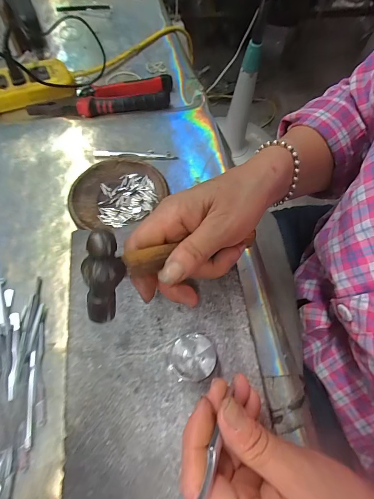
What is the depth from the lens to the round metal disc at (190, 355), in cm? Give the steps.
Opposite edges: (193, 333), (193, 382)
Actual span across the view: about 3.9 cm
Span in the image = 382 - 333 = 49 px
Focal length: about 300 px
Distance = focal length * actual span / span in the image = 300 * 3.9 / 49 = 23.9 cm
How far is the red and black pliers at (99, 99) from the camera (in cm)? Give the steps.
Opposite edges: (29, 106), (171, 91)
Actual span across the view: about 21.0 cm
Span in the image = sqrt((171 - 29)^2 + (106 - 91)^2) = 143 px
Distance = focal length * actual span / span in the image = 300 * 21.0 / 143 = 44.1 cm
